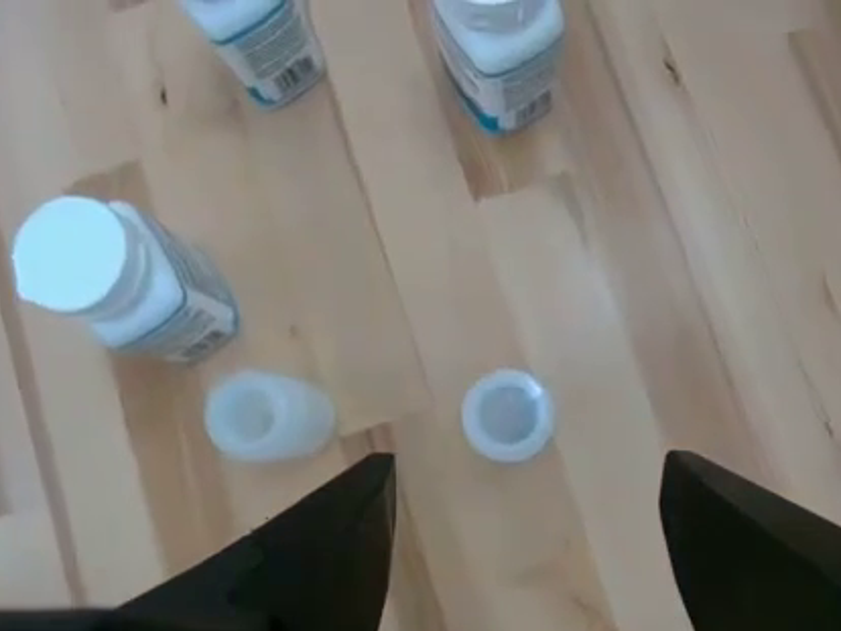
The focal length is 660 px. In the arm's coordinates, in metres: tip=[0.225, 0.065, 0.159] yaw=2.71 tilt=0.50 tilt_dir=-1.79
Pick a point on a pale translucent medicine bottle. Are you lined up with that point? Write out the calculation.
Pale translucent medicine bottle: pixel (496, 33)
Where the gripper would land: (543, 467)
Offset right in the picture ≈ -0.013 m
Offset up in the picture ≈ 0.148 m
Picture right, in the arm's axes = (cos(yaw), sin(yaw)) = (cos(2.71), sin(2.71)) = (-0.908, 0.418)
Picture up, in the arm's axes = (-sin(yaw), cos(yaw)) = (-0.418, -0.908)
Move = offset right × picture right + offset up × picture up = -0.013 × (-0.908, 0.418) + 0.148 × (-0.418, -0.908) = (-0.050, -0.140) m
Goal = tip + move = (0.225, 0.065) + (-0.050, -0.140) = (0.175, -0.075) m
Length of the move = √((-0.050)² + (-0.140)²) = 0.149 m
Lined up (within 0.02 m)? 0.149 ≥ 0.02, so no
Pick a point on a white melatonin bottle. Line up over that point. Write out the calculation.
White melatonin bottle: pixel (108, 272)
Where the gripper would land: (543, 467)
Offset right in the picture ≈ -0.140 m
Offset up in the picture ≈ 0.062 m
Picture right, in the arm's axes = (cos(yaw), sin(yaw)) = (cos(2.71), sin(2.71)) = (-0.908, 0.418)
Picture up, in the arm's axes = (-sin(yaw), cos(yaw)) = (-0.418, -0.908)
Move = offset right × picture right + offset up × picture up = -0.140 × (-0.908, 0.418) + 0.062 × (-0.418, -0.908) = (0.101, -0.115) m
Goal = tip + move = (0.225, 0.065) + (0.101, -0.115) = (0.326, -0.050) m
Length of the move = √(0.101² + (-0.115)²) = 0.153 m
Lined up to begin with (within 0.02 m)? 0.153 ≥ 0.02, so no
